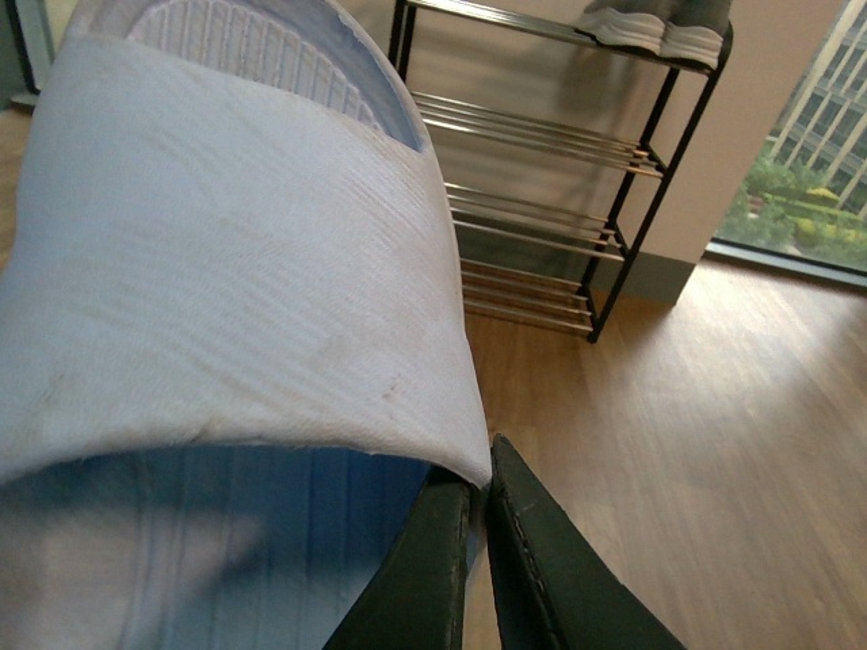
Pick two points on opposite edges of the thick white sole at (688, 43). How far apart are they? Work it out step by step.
Physical span ≈ 7.5 cm
Endpoints: (664, 38), (719, 50)
Span in the image = sqrt((719 - 664)^2 + (50 - 38)^2) = 56 px
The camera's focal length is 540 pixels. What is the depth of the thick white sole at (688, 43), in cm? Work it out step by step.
Distance from the camera = focal length * physical span / span in the image = 540 * 7.5 / 56 = 72.3 cm
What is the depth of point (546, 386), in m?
0.903
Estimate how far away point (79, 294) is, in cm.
7.0
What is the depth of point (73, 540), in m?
0.105
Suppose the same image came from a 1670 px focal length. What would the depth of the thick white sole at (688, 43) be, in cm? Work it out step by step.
Distance from the camera = focal length * physical span / span in the image = 1670 * 7.5 / 56 = 223.7 cm
